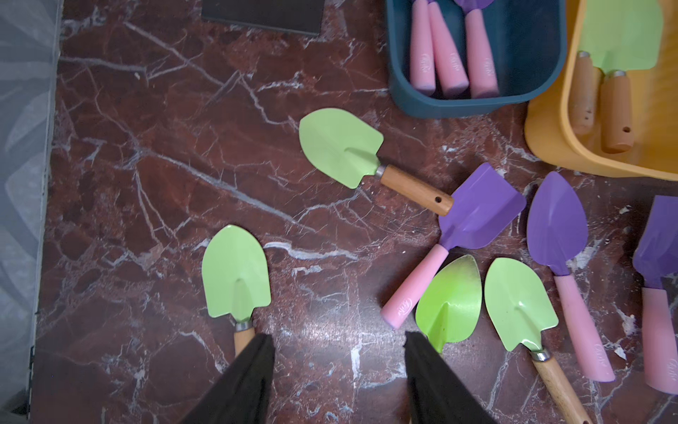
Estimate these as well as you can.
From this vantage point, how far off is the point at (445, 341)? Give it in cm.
Roughly 28.1 centimetres.
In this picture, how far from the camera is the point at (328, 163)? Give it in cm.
It's 27.8 centimetres away.
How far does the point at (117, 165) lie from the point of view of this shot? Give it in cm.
I'd say 28.8 centimetres.
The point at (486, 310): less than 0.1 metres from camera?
No
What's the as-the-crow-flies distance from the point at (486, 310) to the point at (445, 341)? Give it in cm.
That's roughly 6.1 centimetres.
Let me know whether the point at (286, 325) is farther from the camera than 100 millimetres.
Yes
